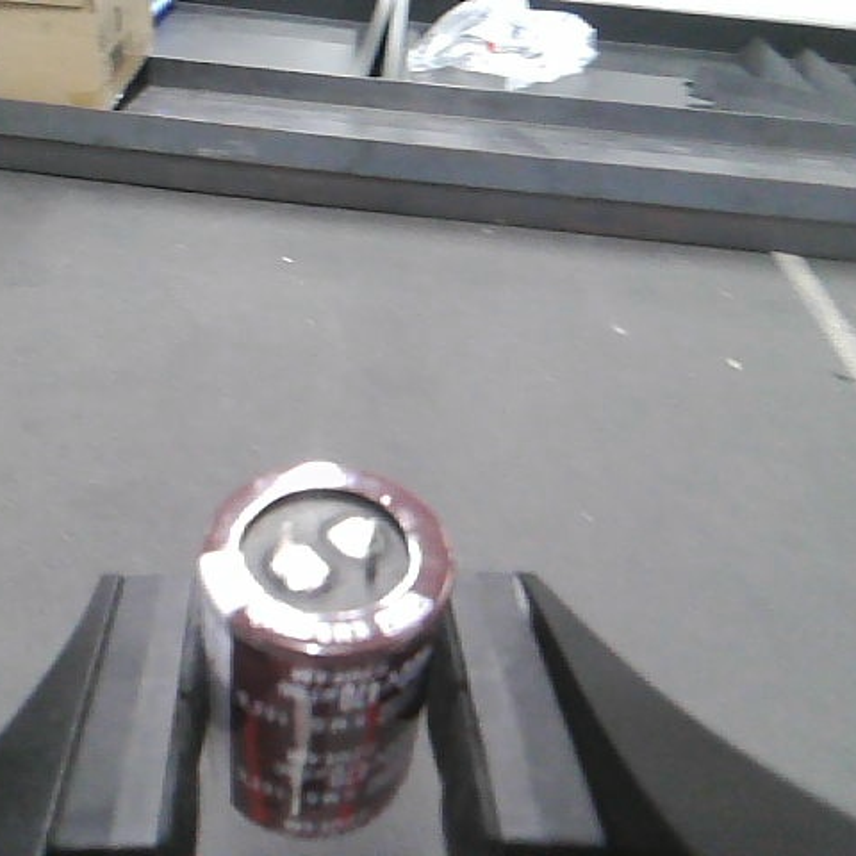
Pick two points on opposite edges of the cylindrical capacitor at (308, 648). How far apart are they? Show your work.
True size: about 2.7 cm
Edges: (205, 623), (425, 676)
Size in pixels = sqrt((425 - 205)^2 + (676 - 623)^2) = 226 px
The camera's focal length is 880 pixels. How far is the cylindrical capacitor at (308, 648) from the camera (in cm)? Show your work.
Depth = focal length * true size / size in pixels = 880 * 2.7 / 226 = 10.5 cm
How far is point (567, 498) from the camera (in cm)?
61.8
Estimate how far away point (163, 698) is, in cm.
9.3
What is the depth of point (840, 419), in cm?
72.1
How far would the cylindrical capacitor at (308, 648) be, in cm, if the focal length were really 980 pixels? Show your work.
Depth = focal length * true size / size in pixels = 980 * 2.7 / 226 = 11.7 cm
